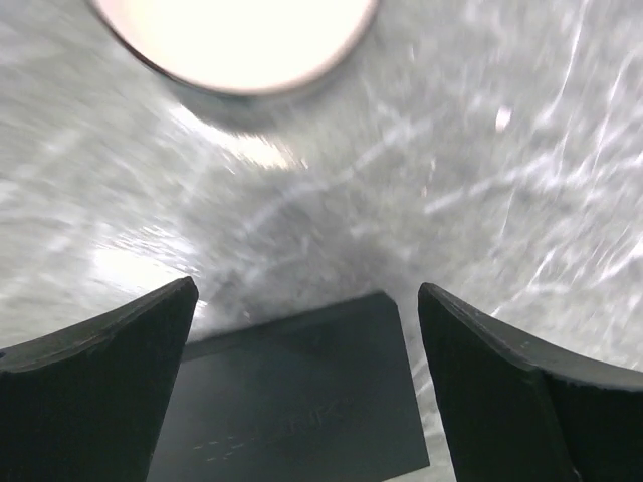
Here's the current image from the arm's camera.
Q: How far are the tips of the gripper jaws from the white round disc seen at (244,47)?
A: 0.126 m away.
